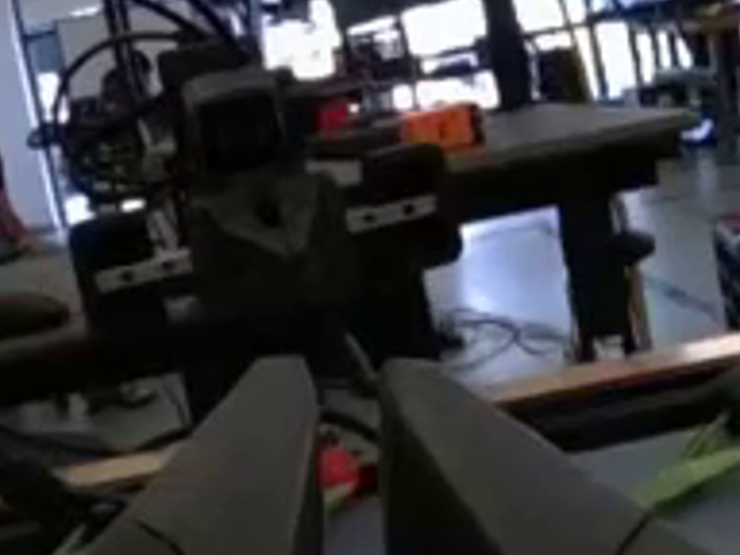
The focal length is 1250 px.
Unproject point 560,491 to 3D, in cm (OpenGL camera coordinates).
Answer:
(1.2, -1.3, -8.1)

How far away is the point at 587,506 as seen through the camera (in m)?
0.08

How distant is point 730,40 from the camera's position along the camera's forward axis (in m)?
5.24

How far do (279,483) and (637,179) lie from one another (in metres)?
1.16

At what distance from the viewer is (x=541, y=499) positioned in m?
0.08

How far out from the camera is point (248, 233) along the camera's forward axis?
56.7 cm

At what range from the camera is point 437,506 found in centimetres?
8.9

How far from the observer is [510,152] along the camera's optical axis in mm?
1180

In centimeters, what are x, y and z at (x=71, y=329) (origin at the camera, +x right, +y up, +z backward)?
(-27.9, -4.8, -115.0)

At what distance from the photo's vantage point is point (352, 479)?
75.7 centimetres

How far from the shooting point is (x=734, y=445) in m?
0.75

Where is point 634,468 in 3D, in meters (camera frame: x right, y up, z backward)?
(0.145, -0.106, -0.734)

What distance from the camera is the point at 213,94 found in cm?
61.2
